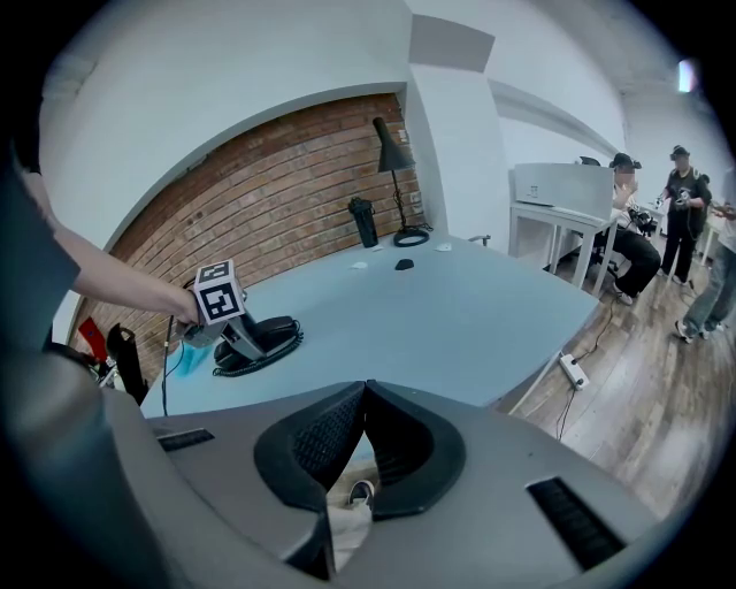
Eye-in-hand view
[INFO] larger camera distance point (235,323) or the telephone @ (268,336): the telephone @ (268,336)
[INFO] depth reading for point (429,174): 0.638 m
[INFO] relative depth point (320,257) wrt point (446,162): 0.263 m
[INFO] lens-to-point (235,235) distance: 0.674 m
[INFO] point (298,391) z-depth: 0.236 m
